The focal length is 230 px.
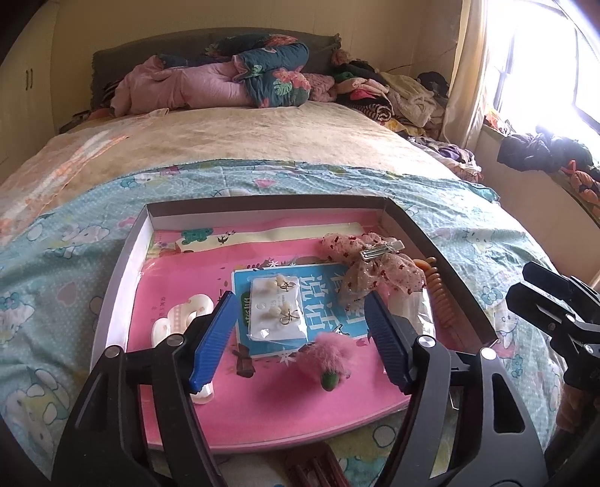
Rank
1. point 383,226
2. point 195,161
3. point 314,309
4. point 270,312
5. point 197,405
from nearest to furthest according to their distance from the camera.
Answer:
point 197,405 < point 270,312 < point 314,309 < point 383,226 < point 195,161

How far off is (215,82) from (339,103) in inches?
37.35

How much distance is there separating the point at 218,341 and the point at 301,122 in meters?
0.799

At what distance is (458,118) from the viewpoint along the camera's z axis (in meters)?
1.309

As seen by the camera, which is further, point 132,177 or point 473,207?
point 473,207

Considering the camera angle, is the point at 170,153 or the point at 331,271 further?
the point at 170,153

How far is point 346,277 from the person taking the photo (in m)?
0.197

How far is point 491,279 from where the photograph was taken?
0.228 metres

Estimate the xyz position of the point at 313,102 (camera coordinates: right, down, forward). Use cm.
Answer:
(8.7, -83.9, 124.5)

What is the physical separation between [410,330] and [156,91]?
1308mm

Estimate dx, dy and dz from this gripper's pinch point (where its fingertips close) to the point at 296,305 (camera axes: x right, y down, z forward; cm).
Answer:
(-0.2, 1.6, 3.8)

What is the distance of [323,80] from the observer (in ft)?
4.436

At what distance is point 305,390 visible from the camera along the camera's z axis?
0.132m

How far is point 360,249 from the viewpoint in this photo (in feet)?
0.682

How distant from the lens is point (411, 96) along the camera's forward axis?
130.8 centimetres

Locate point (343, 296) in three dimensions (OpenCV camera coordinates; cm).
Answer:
(3.7, 4.9, 18.6)

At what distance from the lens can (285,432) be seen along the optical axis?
107 millimetres

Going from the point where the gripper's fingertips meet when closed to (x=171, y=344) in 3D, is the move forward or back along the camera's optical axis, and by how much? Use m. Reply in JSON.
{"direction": "back", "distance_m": 0.064}

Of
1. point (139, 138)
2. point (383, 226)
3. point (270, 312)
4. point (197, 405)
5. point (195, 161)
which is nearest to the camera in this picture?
point (197, 405)

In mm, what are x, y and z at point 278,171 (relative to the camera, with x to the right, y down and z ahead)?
(-35, -116, 385)

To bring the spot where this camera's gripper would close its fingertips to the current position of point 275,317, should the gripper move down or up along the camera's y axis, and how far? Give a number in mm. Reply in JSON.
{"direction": "down", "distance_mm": 22}

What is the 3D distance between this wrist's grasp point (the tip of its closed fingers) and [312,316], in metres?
0.056

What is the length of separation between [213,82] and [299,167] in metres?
0.834

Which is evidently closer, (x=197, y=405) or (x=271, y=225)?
(x=197, y=405)

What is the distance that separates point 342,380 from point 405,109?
69.03 inches

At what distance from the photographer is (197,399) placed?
0.359 ft

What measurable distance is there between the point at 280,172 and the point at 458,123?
1.767m
